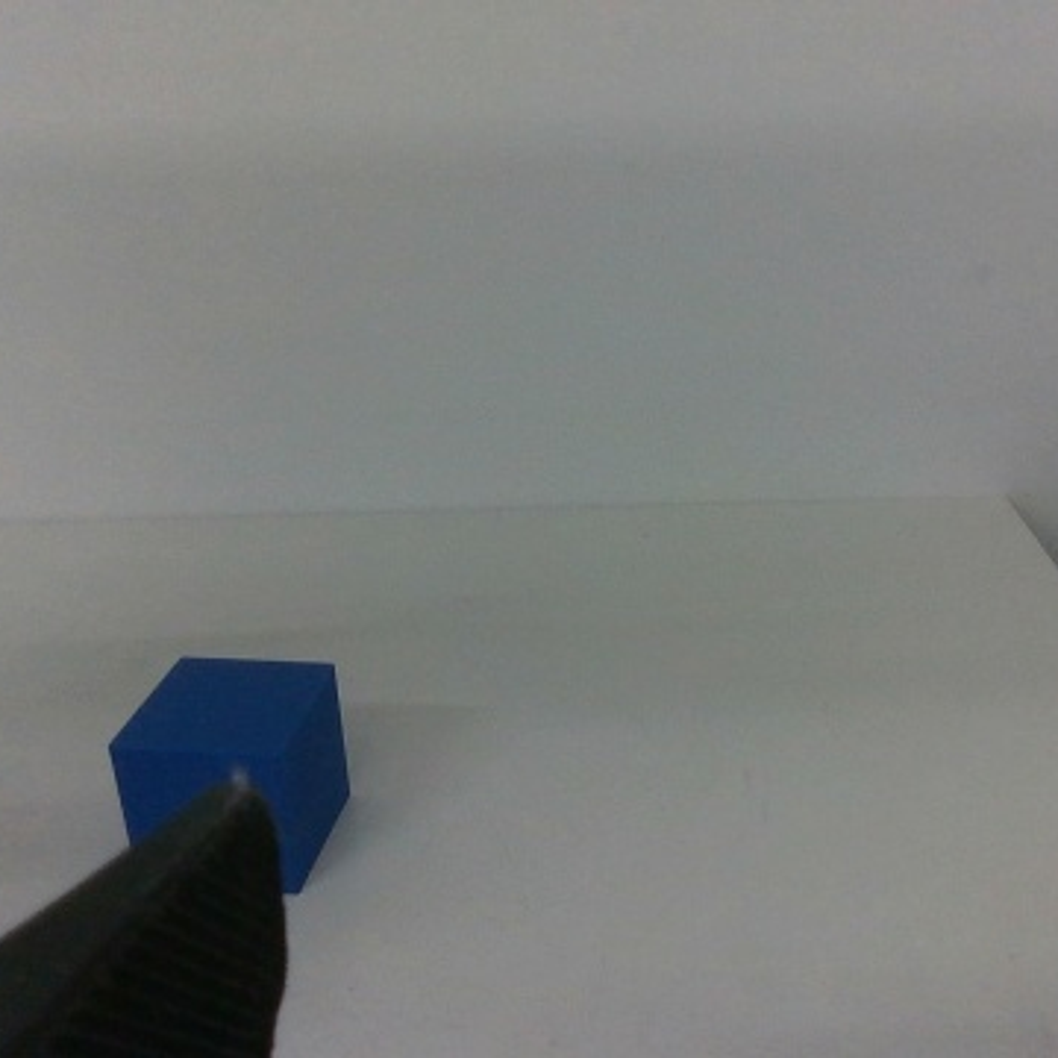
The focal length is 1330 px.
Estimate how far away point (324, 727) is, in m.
0.41
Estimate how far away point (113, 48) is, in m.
0.57
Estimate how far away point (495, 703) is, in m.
0.49
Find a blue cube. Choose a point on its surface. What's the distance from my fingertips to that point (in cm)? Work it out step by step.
Where the fingertips would meet: pixel (688, 880), depth ≈ 11.9 cm
Blue cube: pixel (239, 718), depth ≈ 39.4 cm
Forward = object depth − fingertip depth = 39.4 − 11.9 = 27.5 cm
Right of the fingertips ≈ -11.8 cm
Down from the fingertips ≈ 2.5 cm
Distance = √(forward² + right² + down²) = √(27.5² + (-11.8)² + 2.5²) = 30.0 cm
